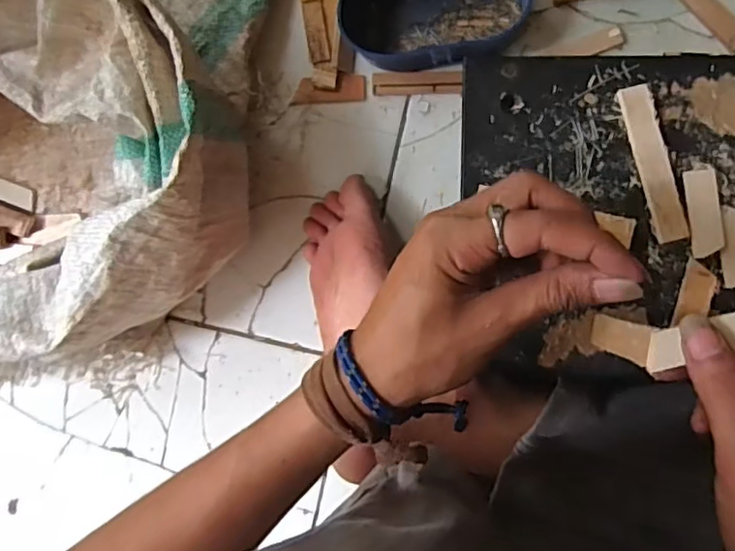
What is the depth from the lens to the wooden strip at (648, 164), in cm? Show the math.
Opposite edges: (630, 87), (674, 242)
Actual size parallel to the image plane ~ 10.0 cm
Size in pixels = sqrt((674 - 630)**2 + (242 - 87)**2) = 161 px
Focal length ~ 600 px
Distance = focal length * actual size / size in pixels = 600 * 10.0 / 161 = 37.3 cm
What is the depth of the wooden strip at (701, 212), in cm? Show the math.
Opposite edges: (698, 168), (710, 257)
Actual size parallel to the image plane ~ 5.5 cm
Size in pixels = sqrt((710 - 698)**2 + (257 - 168)**2) = 90 px
Distance = focal length * actual size / size in pixels = 600 * 5.5 / 90 = 36.7 cm
